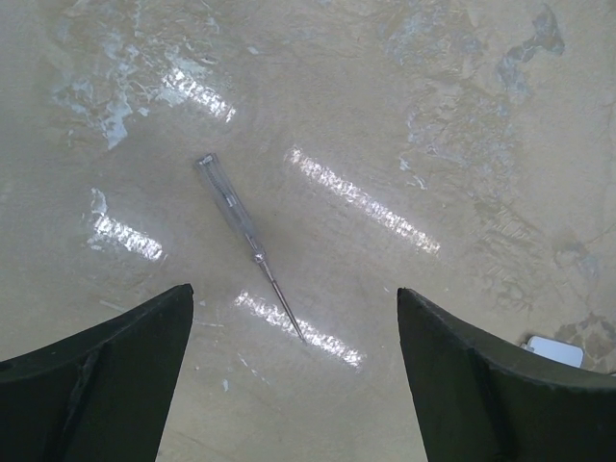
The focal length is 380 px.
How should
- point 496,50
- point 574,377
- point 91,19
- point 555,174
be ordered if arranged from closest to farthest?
1. point 574,377
2. point 91,19
3. point 496,50
4. point 555,174

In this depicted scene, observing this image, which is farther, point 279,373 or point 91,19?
point 279,373

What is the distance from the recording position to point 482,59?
0.794 ft

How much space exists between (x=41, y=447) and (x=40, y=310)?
0.608ft

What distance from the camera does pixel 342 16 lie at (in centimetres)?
22.0

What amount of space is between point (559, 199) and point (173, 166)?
0.267 metres

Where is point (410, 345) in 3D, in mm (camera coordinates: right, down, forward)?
(33, 38, 128)

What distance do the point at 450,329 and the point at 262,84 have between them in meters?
0.177

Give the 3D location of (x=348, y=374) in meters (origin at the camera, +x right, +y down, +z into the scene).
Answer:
(0.024, 0.098, 0.261)

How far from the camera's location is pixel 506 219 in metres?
0.265

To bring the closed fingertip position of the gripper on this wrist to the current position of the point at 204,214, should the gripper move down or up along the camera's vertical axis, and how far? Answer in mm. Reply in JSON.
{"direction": "up", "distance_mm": 36}

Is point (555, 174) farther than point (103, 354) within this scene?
Yes

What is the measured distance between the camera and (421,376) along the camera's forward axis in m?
0.117

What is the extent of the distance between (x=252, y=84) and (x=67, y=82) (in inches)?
3.86

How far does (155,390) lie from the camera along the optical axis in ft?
0.368

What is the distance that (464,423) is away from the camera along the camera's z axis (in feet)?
0.278

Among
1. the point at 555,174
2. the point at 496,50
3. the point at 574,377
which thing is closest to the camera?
the point at 574,377

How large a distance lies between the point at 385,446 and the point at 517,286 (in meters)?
0.154

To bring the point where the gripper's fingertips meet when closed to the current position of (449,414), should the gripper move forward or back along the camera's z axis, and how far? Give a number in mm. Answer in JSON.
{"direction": "back", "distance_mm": 54}

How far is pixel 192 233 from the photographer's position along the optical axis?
224 millimetres

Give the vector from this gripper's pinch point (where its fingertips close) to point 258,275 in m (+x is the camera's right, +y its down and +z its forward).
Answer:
(-0.027, 0.002, 0.088)

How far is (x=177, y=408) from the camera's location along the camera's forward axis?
241 mm

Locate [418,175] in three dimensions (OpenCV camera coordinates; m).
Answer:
(0.068, -0.038, 0.246)

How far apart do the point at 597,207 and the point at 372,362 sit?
0.673 feet

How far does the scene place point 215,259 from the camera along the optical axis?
229 millimetres

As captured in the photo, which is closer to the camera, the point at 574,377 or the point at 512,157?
the point at 574,377

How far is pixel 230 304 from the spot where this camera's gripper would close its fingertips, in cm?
10.0
